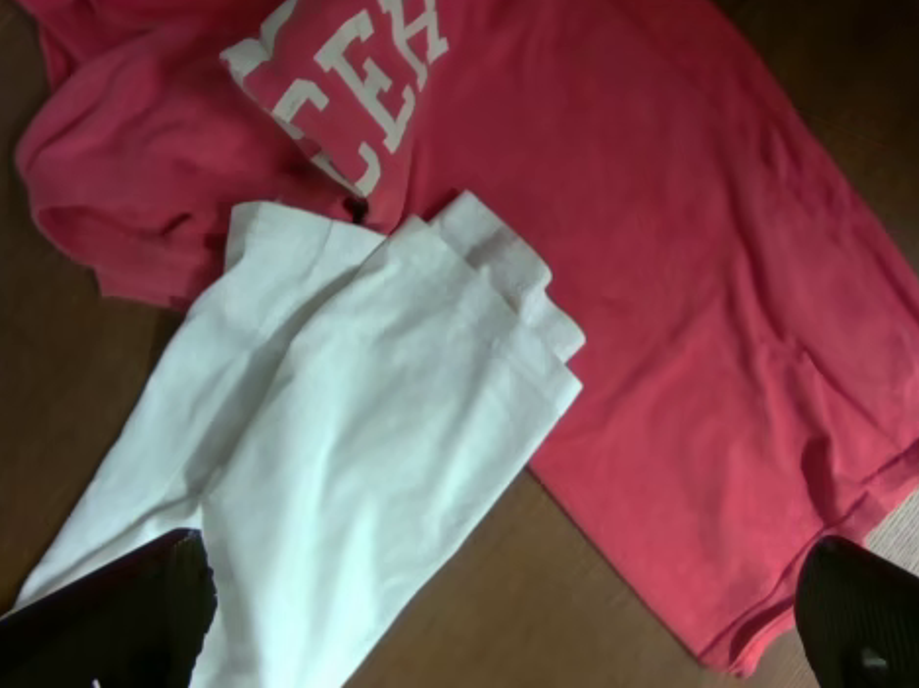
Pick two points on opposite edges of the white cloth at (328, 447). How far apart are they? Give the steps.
Real size ≈ 17.0 cm
Edge pixels: (165, 355), (471, 527)
Apparent size = √((471 − 165)² + (527 − 355)²) = 351 px
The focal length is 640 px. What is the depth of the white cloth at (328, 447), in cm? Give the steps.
Distance from the camera = focal length × real size / apparent size = 640 × 17.0 / 351 = 31.0 cm
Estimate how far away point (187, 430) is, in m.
0.311
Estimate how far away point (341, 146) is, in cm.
26.2
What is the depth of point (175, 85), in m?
0.292
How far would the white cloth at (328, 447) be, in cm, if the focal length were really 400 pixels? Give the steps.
Distance from the camera = focal length × real size / apparent size = 400 × 17.0 / 351 = 19.4 cm
